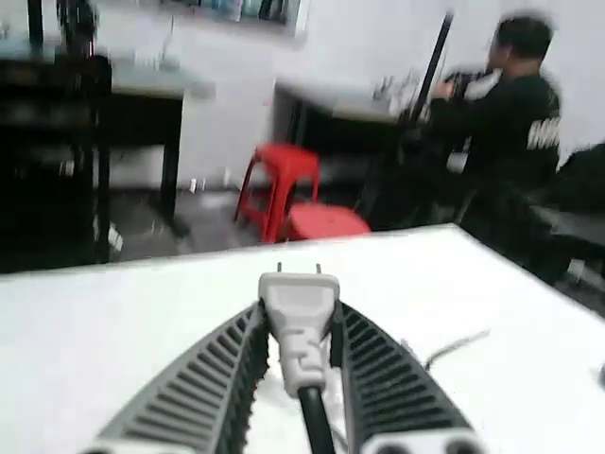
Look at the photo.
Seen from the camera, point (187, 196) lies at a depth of 2.40 m.
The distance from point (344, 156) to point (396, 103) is 0.43 m.
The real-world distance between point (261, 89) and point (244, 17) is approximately 0.36 m.
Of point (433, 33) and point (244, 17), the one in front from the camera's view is point (244, 17).
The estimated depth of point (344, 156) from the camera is 2.58 m.
